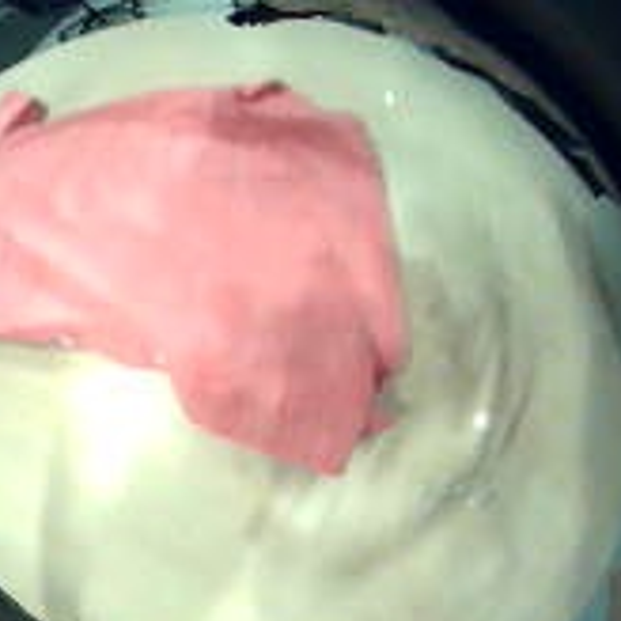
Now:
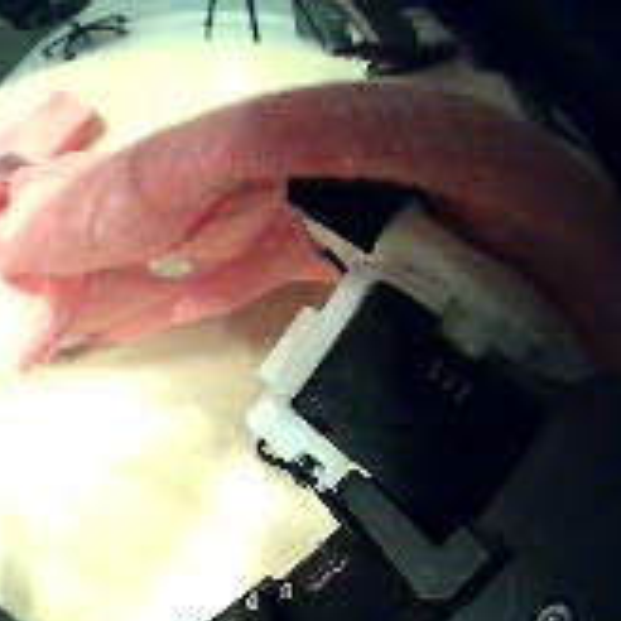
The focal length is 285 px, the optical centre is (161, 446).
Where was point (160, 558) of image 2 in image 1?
[242, 596]
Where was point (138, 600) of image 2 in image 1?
out of view
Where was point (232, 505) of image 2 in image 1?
[336, 544]
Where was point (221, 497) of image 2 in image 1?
[325, 536]
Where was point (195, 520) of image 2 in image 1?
[289, 559]
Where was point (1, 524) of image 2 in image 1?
[47, 543]
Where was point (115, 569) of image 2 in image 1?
[185, 603]
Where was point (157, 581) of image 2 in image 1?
[233, 618]
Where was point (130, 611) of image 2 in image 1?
out of view
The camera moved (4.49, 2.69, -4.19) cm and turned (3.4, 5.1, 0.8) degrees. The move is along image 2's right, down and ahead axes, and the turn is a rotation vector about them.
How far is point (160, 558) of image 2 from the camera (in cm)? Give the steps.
Same point in image 1: (242, 596)
Lens distortion: too large to triangulate
Depth ≈ 23.2 cm
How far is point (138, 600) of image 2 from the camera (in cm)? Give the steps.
Same point in image 1: out of view, so can't triangulate
Depth ≈ 24.7 cm
